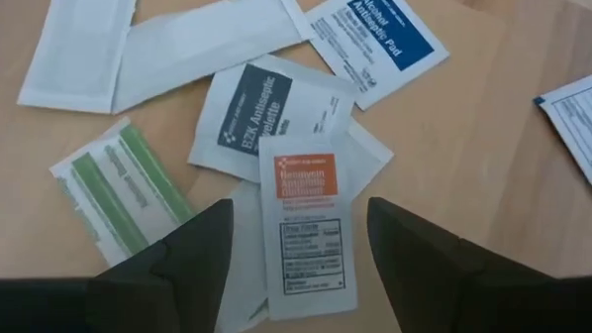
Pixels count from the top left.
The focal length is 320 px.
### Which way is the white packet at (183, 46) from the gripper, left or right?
left

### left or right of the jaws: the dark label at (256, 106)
left

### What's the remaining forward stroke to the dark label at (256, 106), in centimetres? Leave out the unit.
2.9

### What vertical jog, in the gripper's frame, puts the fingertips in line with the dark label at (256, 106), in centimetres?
3.0 up

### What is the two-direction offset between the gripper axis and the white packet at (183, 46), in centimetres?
4.7 left / 5.2 up

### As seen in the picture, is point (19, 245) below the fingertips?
yes

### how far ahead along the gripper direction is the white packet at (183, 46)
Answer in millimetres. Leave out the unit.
44

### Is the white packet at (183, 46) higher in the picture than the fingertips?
yes

